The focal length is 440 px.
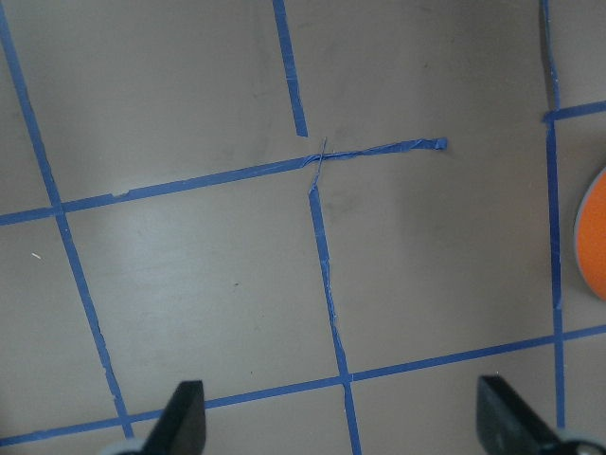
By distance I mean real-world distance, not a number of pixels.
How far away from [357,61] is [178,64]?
16.3cm

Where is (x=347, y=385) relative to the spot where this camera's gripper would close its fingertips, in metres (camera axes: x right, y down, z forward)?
(0.035, 0.111, 0.315)

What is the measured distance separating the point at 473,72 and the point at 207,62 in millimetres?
246

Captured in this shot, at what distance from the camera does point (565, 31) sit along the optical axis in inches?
15.93

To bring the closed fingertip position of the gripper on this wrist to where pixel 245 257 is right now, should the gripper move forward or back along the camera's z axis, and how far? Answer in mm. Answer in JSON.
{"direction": "forward", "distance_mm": 280}

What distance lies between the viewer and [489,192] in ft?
1.427

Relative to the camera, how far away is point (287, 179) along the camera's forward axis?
1.395 feet

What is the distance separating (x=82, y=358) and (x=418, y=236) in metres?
0.370

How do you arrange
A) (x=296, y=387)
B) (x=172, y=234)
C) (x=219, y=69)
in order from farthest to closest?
(x=296, y=387), (x=172, y=234), (x=219, y=69)

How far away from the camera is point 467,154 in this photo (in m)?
0.426

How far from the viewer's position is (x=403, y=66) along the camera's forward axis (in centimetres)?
40.6

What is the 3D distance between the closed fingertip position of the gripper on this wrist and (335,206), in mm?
284

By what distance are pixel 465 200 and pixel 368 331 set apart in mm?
166

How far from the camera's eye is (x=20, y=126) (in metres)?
0.406

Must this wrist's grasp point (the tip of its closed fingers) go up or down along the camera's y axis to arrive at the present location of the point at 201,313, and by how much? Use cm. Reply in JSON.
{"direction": "down", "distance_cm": 2.9}

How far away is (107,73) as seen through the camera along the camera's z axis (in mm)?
398

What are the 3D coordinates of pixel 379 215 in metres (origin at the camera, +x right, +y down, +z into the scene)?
(0.074, -0.013, 0.436)

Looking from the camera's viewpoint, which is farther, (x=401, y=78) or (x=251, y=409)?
(x=251, y=409)

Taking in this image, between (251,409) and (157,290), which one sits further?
(251,409)

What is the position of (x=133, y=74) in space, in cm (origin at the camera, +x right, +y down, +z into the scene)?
(-15.6, -14.1, 39.9)

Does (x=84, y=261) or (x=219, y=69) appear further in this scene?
(x=84, y=261)

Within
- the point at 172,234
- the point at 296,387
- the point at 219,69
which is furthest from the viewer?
the point at 296,387

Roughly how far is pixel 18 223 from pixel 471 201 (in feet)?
1.457

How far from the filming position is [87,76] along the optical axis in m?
0.399

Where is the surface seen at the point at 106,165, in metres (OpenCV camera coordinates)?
(-0.188, -0.060, 0.416)

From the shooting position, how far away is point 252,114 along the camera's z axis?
41.1 centimetres

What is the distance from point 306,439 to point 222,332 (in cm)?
15.7
